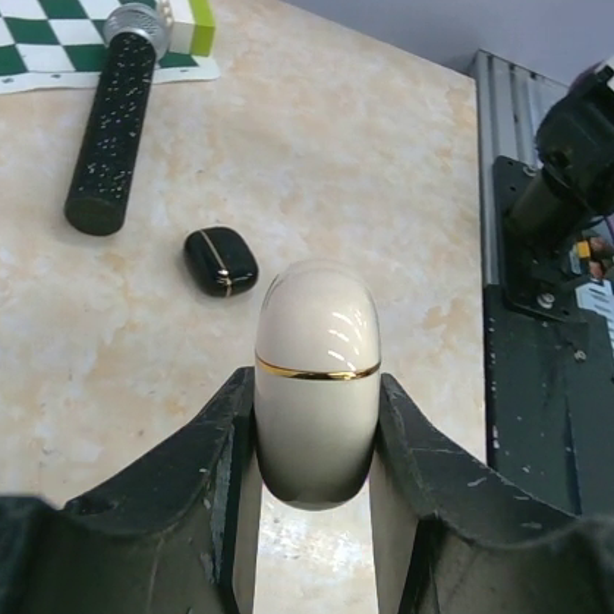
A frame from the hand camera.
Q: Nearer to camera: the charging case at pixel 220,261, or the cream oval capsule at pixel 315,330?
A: The cream oval capsule.
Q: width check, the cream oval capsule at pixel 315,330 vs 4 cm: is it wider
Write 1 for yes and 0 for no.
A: 0
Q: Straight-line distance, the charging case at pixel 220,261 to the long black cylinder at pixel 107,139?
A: Approx. 12.0 cm.
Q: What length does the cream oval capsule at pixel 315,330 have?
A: Approx. 4.4 cm.
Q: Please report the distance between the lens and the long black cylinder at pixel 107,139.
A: Approx. 44.0 cm.
